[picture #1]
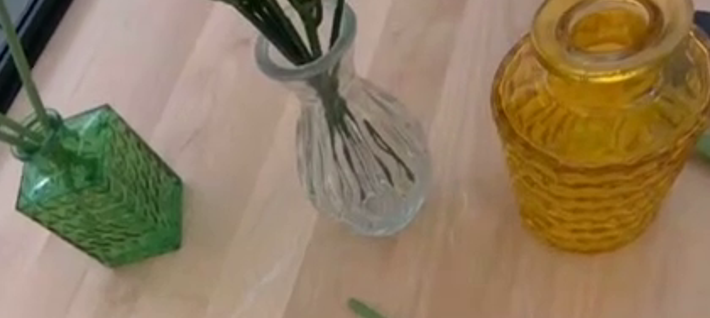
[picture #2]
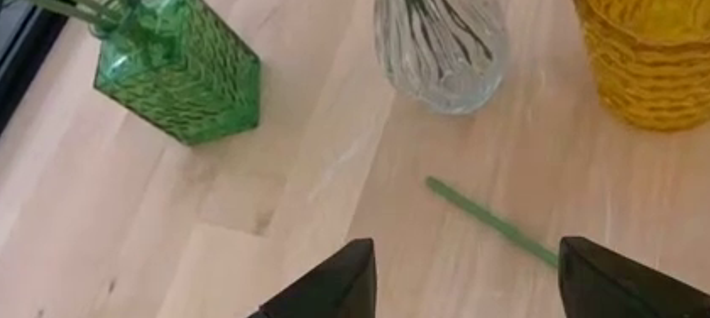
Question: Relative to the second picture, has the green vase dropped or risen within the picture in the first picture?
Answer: dropped

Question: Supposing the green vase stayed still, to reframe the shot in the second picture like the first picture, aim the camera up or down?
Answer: up

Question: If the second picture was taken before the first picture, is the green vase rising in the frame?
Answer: no

